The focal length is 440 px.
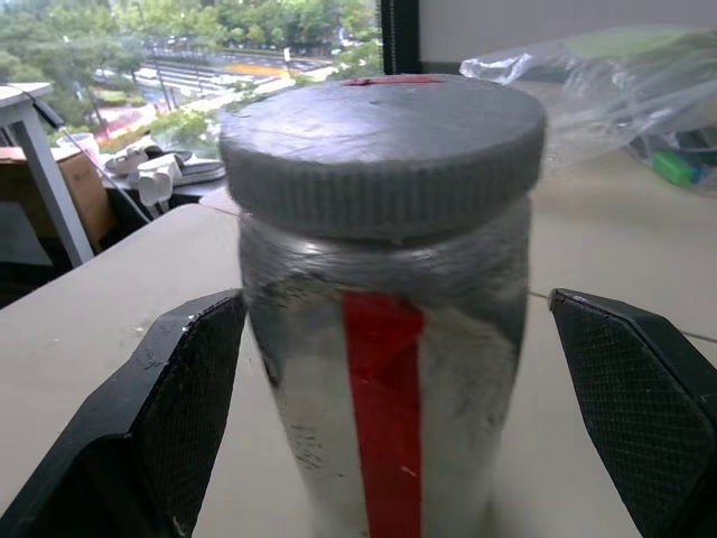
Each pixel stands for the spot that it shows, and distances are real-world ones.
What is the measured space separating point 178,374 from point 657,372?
7.2 centimetres

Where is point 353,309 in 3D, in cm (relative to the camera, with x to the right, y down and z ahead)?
(-0.1, 0.6, 6.5)

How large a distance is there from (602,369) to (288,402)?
61mm

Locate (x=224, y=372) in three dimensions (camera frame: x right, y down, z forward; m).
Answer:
(-0.025, 0.020, 0.084)

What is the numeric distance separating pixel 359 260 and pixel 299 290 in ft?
0.04

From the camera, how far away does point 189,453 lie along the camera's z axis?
0.07m

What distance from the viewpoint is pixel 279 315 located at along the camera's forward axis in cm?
7.2

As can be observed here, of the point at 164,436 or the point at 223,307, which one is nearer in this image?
the point at 164,436

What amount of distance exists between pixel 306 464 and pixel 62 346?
8.38 inches

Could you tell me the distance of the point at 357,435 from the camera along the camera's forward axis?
8.4 cm

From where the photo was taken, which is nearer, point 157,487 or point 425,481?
point 157,487

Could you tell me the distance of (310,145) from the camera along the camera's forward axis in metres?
0.07

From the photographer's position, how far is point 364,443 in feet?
0.28

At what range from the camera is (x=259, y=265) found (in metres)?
0.07

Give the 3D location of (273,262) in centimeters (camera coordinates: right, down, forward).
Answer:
(-1.3, -0.1, 6.9)

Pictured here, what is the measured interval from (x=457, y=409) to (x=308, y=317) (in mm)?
36

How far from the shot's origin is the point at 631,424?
71 mm

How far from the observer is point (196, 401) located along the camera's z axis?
7.1 cm

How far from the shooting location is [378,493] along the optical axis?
93mm

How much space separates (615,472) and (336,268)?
0.199 feet
